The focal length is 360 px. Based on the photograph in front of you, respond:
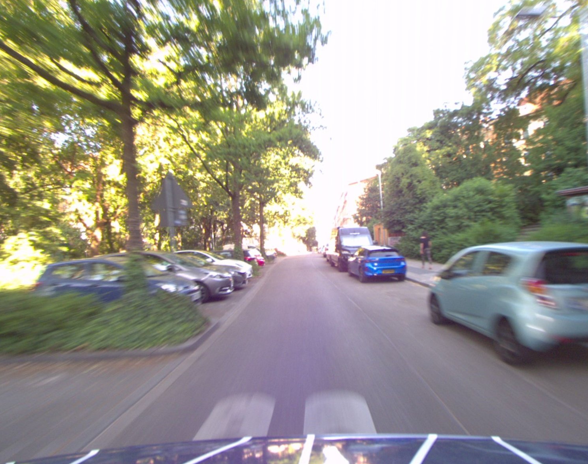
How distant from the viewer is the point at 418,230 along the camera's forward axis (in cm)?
2381

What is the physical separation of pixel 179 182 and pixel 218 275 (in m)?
21.3

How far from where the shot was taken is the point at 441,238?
1937 cm

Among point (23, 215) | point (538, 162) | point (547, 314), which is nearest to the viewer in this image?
point (547, 314)

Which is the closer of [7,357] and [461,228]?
[7,357]

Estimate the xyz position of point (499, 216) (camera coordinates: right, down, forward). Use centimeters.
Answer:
(1098, -78, 1866)

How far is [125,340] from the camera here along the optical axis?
5.69 meters

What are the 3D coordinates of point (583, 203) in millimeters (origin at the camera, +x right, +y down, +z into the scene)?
(13219, -1272, 15792)

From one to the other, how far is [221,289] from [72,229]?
5267cm

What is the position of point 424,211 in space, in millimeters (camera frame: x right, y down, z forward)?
(8802, -1317, 23606)

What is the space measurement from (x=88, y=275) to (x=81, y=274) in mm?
143

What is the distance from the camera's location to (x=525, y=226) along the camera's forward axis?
25.2m

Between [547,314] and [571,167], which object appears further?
[571,167]

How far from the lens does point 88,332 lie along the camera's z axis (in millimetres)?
6427

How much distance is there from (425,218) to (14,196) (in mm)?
22983

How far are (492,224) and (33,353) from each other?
650 inches

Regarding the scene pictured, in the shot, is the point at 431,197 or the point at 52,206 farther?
the point at 431,197

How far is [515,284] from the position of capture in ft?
13.8

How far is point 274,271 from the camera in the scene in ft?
74.8

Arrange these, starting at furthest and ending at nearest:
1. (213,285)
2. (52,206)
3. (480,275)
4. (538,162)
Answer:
(538,162), (52,206), (213,285), (480,275)

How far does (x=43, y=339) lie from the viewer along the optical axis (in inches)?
225

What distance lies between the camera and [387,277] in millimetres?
13374

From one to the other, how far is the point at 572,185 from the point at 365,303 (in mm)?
14649
